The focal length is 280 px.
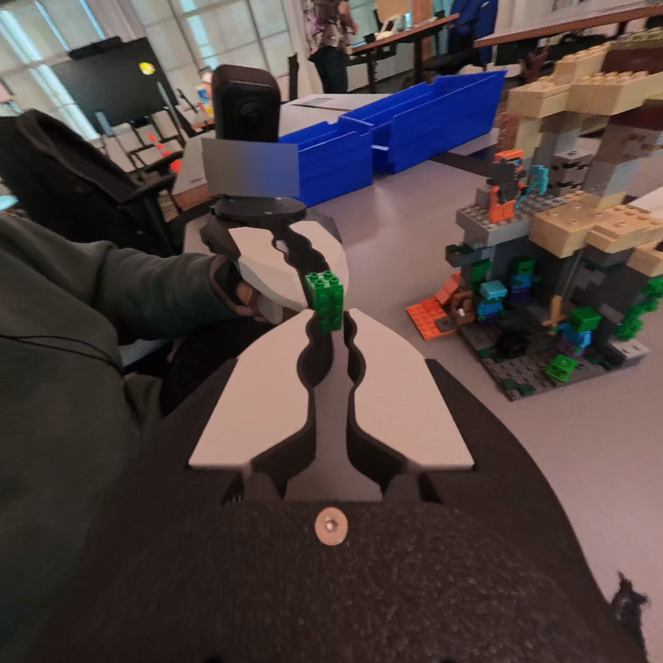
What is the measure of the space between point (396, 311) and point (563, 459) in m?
0.182

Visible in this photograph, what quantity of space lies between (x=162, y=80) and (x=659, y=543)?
21.401 feet

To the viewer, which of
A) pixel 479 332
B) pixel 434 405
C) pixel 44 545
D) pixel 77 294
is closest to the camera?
pixel 434 405

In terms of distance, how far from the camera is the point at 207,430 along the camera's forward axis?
71 mm

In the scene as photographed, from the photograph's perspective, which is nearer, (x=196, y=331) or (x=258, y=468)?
(x=258, y=468)

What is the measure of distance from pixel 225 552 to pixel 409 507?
0.033 metres

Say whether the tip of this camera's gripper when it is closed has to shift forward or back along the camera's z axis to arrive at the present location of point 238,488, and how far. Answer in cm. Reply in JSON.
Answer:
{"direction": "back", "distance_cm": 8.2}

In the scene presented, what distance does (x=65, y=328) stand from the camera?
0.821 ft

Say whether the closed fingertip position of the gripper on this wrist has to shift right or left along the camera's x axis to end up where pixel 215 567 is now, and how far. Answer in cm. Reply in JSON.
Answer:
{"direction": "left", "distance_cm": 1.9}

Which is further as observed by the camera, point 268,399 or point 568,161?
point 568,161

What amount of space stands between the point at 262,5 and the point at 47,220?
6799 mm

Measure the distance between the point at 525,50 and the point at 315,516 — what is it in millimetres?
2483

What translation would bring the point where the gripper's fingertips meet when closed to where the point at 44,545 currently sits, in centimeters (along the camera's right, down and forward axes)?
(-16.6, 13.2, 1.6)

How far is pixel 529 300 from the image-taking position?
25.9 cm

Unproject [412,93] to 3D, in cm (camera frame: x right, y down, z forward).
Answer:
(20.3, -59.6, 69.7)

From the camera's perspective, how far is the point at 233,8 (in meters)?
4.900

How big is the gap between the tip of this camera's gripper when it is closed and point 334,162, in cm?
49.0

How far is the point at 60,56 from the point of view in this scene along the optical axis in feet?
13.966

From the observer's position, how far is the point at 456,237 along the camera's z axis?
377 mm

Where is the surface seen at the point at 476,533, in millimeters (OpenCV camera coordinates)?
(25, 35, 49)

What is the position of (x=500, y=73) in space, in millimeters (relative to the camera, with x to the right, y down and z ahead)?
(338, -514, 555)

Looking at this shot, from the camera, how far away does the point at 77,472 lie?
0.629 feet

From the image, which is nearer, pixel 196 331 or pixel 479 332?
pixel 479 332

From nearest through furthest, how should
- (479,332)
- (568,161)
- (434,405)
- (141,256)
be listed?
(434,405) < (568,161) < (479,332) < (141,256)

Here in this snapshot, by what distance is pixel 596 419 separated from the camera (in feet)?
0.617

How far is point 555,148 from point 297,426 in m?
0.267

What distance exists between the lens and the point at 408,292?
323 mm
